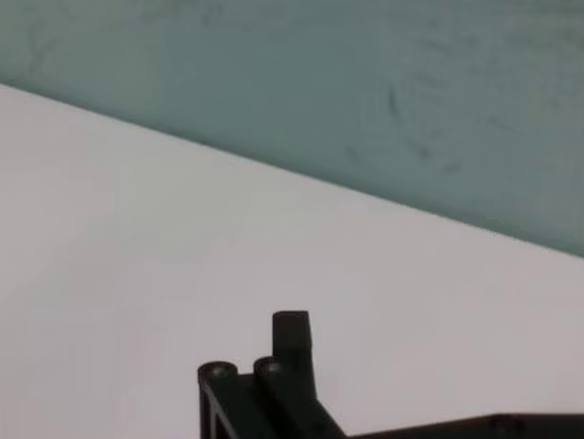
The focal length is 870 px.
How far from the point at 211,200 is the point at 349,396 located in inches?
6.12

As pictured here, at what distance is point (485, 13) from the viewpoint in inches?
13.61

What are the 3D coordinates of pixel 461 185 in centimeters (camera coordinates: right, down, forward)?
(7.4, -1.5, 38.3)

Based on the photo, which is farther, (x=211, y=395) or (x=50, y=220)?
(x=50, y=220)

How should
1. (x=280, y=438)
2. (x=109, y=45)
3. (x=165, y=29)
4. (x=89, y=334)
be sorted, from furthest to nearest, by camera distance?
1. (x=109, y=45)
2. (x=165, y=29)
3. (x=89, y=334)
4. (x=280, y=438)

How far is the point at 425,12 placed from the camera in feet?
1.19

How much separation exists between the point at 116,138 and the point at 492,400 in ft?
0.91

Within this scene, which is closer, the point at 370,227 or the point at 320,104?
the point at 370,227

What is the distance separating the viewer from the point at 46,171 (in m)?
0.44

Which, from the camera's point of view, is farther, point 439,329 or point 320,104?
point 320,104

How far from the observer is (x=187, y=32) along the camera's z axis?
45.0cm

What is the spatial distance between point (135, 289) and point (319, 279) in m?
0.07

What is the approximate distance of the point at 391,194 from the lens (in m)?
0.41

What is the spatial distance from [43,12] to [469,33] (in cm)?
28.1

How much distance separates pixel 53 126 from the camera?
498 mm

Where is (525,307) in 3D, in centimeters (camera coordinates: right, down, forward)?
(8.6, 3.2, 32.4)

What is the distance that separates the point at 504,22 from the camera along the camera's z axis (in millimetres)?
342

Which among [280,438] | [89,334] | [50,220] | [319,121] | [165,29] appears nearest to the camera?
[280,438]

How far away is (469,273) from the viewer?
0.35 meters

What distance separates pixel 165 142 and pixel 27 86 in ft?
0.46

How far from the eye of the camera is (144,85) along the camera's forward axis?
487 mm

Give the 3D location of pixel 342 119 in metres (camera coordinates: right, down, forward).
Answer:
(0.024, -0.047, 0.410)

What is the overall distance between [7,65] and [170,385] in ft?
1.15
